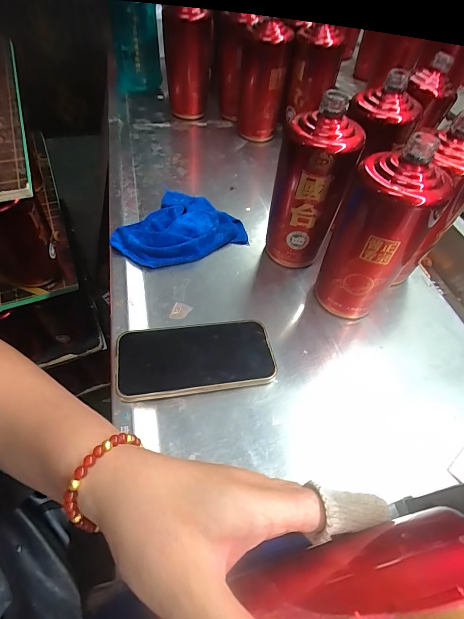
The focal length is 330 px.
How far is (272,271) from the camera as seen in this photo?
45.6cm

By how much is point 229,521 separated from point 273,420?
17.0 centimetres

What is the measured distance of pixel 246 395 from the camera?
0.334m

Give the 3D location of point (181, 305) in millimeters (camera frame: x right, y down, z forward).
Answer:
(-60, -5, 399)

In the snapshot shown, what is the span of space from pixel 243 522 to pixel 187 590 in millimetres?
35

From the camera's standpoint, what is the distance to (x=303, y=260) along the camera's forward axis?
0.436 meters

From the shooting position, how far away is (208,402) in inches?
12.97

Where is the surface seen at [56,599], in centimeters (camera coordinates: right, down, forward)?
(-13.5, 22.3, 25.6)

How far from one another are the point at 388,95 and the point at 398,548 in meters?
0.406

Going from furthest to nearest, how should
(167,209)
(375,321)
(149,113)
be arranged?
(149,113) > (167,209) > (375,321)

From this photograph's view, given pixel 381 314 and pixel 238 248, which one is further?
pixel 238 248

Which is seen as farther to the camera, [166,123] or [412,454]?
[166,123]

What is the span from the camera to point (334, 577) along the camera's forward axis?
6.50 inches

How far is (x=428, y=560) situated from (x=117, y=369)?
0.899ft

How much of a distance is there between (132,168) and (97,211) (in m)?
0.782

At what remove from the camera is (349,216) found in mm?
331

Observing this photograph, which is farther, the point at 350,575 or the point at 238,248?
the point at 238,248

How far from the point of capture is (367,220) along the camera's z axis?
31.4 cm

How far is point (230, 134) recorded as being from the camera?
62.3 cm

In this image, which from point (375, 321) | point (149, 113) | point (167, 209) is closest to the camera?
point (375, 321)

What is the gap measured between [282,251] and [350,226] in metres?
0.110

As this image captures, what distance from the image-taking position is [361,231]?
1.065ft

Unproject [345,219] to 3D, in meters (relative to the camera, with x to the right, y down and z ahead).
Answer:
(0.115, -0.091, 0.337)
